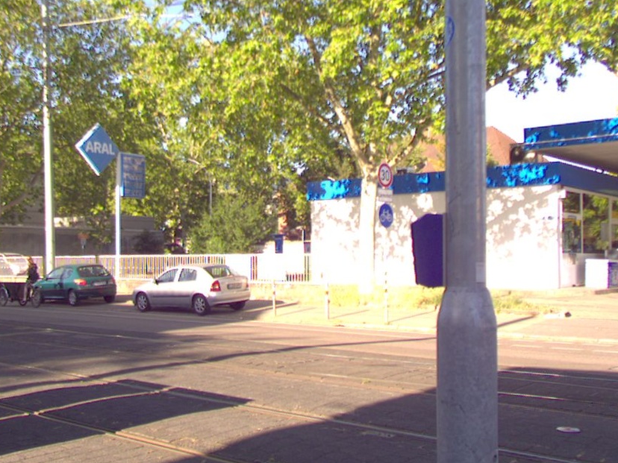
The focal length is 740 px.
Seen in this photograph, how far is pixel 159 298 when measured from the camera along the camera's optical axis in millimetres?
22232

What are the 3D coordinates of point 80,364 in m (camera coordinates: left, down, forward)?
(2.90, 1.66, 9.31)

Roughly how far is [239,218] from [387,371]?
2629 centimetres

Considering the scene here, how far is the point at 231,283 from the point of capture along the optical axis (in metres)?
21.2

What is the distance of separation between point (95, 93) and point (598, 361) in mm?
26470

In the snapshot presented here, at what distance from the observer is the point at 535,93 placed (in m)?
20.6

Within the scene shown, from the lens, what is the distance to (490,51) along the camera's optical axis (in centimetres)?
198

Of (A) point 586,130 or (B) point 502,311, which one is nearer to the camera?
(B) point 502,311

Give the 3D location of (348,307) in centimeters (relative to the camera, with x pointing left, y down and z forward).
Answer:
(-110, 212, 2131)

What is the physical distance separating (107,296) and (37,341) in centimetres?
1360

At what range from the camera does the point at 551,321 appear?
17.1 meters

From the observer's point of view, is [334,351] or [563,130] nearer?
[334,351]

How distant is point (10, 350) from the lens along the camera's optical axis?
11161mm

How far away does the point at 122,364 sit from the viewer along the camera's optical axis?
9.48 m

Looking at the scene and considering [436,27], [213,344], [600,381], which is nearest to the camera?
[436,27]

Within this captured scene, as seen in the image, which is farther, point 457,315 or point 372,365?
point 457,315

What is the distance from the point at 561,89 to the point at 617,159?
6.61 meters

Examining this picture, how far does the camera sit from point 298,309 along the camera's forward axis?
71.0 feet

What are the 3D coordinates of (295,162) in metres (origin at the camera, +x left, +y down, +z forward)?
(1.21, -5.58, 63.00)

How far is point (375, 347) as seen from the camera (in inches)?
470

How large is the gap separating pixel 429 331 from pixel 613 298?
747 cm

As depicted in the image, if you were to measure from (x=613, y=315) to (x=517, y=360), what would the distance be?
9.01m

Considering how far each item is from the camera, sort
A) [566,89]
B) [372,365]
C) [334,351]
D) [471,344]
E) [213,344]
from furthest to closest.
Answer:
[566,89]
[471,344]
[213,344]
[334,351]
[372,365]
